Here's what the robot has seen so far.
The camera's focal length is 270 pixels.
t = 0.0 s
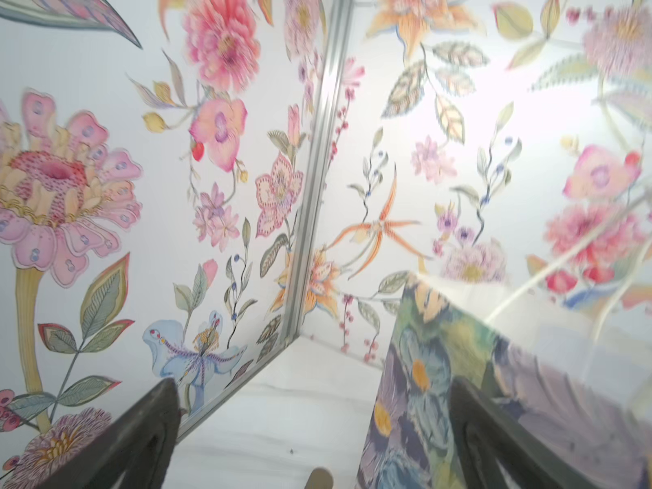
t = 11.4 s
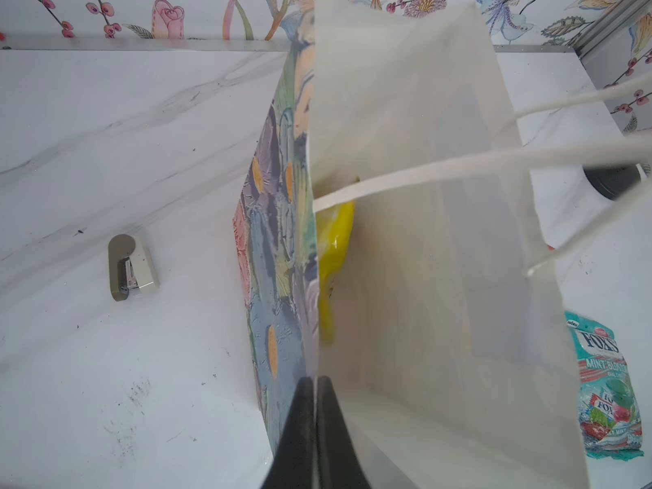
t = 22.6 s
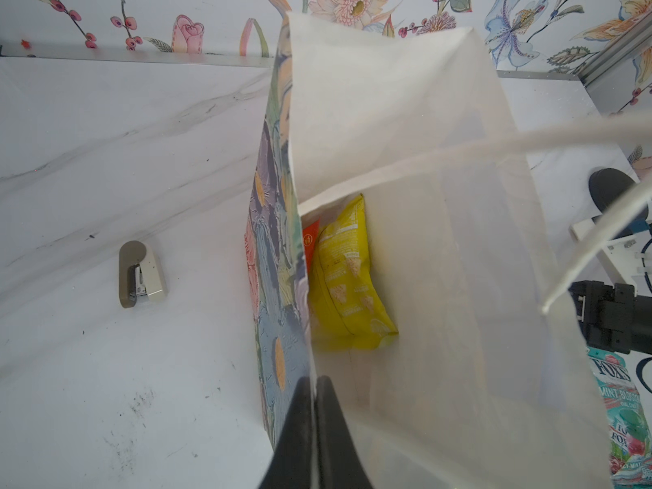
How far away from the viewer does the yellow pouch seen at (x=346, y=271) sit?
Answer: 0.260 metres
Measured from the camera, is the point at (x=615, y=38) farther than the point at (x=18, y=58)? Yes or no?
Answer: Yes
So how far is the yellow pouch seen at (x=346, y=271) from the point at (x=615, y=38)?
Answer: 0.890 metres
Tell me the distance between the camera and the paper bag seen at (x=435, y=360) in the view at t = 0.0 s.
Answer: 0.178 metres
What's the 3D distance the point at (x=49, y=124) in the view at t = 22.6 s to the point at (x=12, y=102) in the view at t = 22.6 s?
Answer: 0.056 metres
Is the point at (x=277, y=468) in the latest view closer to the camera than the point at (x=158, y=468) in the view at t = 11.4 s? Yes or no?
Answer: Yes
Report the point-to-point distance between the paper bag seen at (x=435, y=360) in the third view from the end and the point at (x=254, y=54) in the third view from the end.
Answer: 0.428 metres
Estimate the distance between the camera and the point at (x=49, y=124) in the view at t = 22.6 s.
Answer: 0.338 metres
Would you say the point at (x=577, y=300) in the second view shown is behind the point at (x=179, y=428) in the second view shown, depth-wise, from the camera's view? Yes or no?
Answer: Yes
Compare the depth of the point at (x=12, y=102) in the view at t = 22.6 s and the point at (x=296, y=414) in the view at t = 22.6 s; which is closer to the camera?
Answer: The point at (x=296, y=414) in the view at t = 22.6 s
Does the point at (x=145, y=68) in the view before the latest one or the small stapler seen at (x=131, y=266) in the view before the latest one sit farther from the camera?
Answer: The point at (x=145, y=68) in the view before the latest one
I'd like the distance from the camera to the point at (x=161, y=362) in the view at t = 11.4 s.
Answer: 0.295 metres
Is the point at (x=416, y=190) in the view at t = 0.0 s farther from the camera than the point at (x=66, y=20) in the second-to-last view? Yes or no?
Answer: Yes
